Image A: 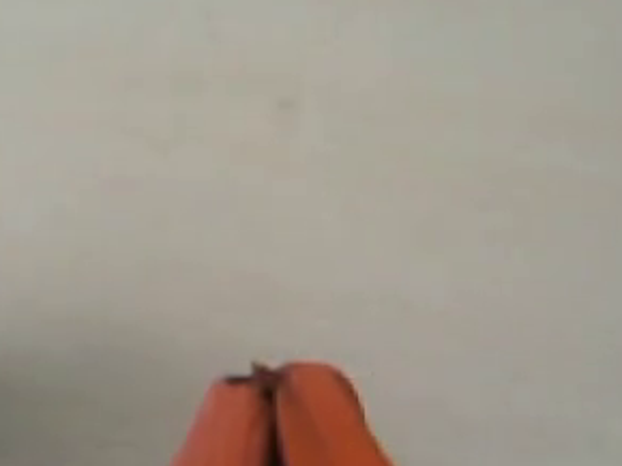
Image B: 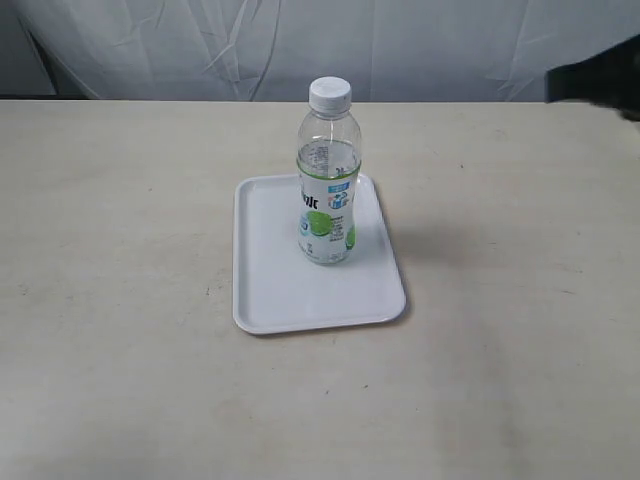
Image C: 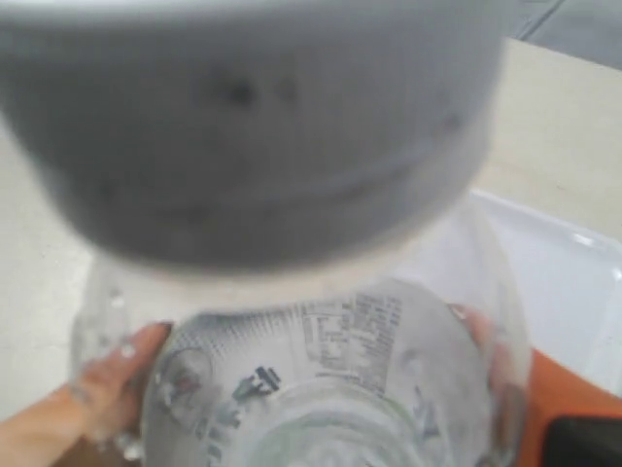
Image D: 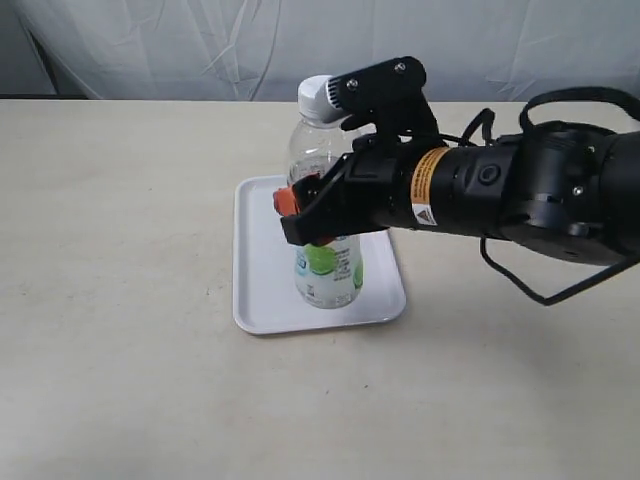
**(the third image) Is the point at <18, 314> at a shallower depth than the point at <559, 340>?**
no

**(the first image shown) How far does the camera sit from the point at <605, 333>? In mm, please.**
That's 429mm.

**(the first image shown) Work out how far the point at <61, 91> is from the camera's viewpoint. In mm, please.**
The depth is 470mm.

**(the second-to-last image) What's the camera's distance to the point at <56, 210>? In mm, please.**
Somewhere near 420mm.

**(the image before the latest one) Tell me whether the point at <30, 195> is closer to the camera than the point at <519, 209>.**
no

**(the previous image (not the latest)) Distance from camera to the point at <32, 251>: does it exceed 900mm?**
no

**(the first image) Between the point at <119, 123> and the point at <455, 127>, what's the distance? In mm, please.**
I'd say 150mm.

